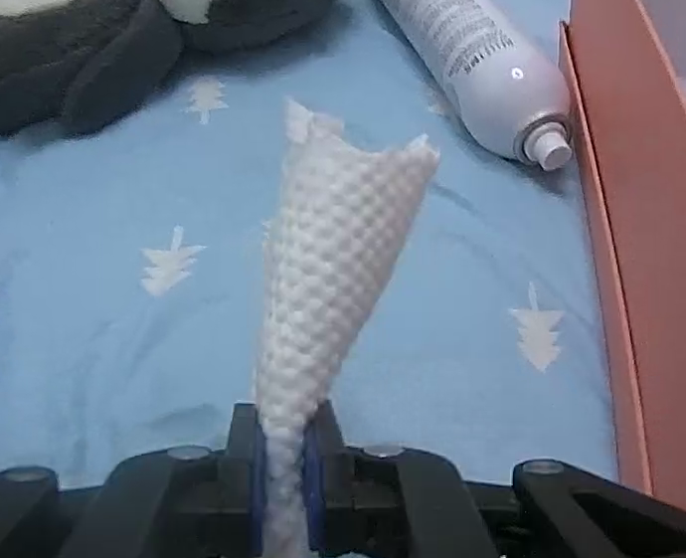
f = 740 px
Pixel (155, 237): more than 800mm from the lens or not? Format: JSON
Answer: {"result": false}
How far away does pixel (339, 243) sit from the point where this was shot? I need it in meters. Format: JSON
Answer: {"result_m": 0.133}
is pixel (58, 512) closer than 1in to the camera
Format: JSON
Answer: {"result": false}
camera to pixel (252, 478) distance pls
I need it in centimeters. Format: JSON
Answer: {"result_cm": 10.0}
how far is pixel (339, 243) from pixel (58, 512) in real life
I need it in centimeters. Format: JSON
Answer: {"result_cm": 7.0}
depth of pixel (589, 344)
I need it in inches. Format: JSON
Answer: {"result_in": 11.7}
